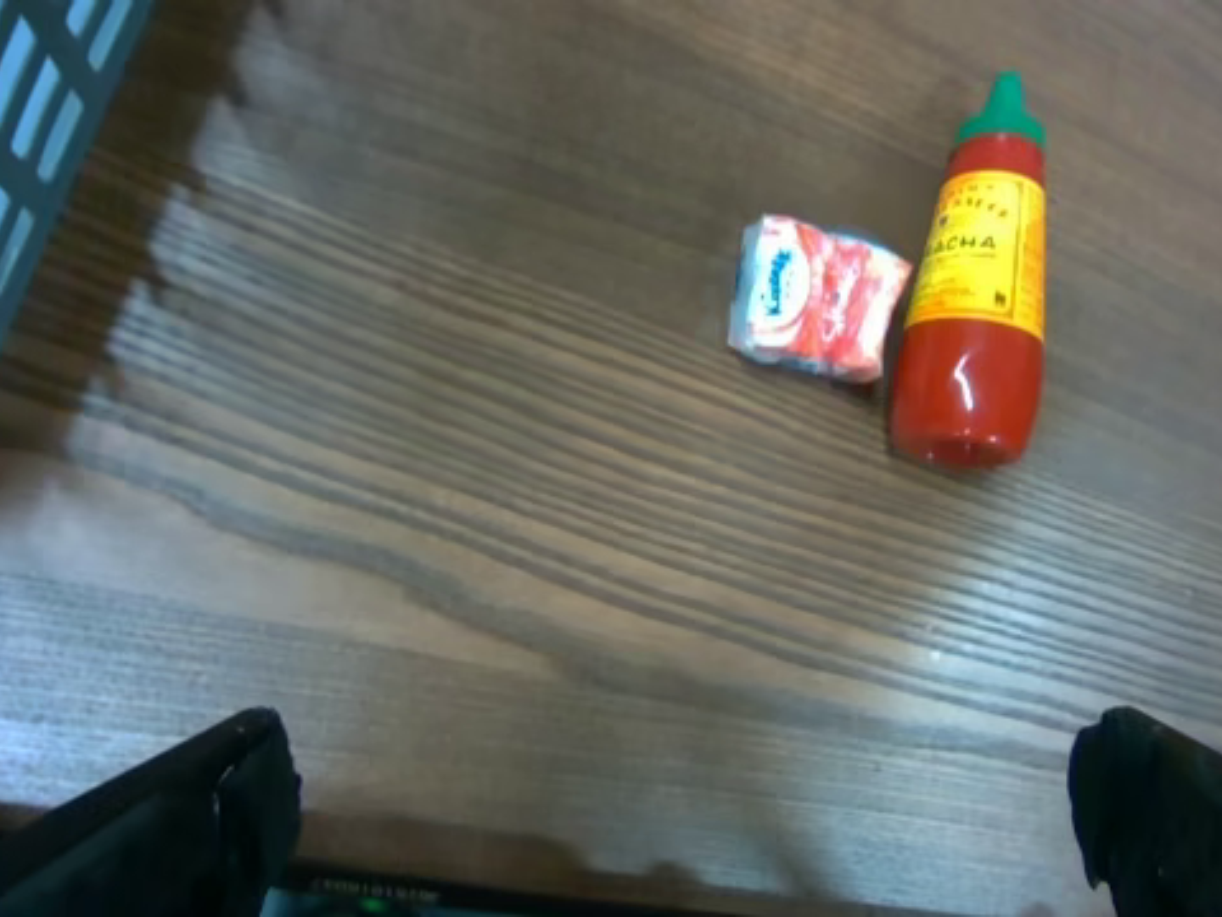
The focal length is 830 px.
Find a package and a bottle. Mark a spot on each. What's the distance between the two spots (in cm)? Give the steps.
Package: at (823, 281), depth ≈ 33.5 cm
Bottle: at (968, 368), depth ≈ 33.4 cm
Gap in the image plane ≈ 6.8 cm
Depth gap = 33.5 - 33.4 = 0.1 cm
Distance = √(gap in the image plane² + depth gap²) = √(6.8² + 0.1²) = 6.8 cm
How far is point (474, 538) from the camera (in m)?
0.322
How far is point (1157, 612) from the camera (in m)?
0.430
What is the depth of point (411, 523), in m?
0.314
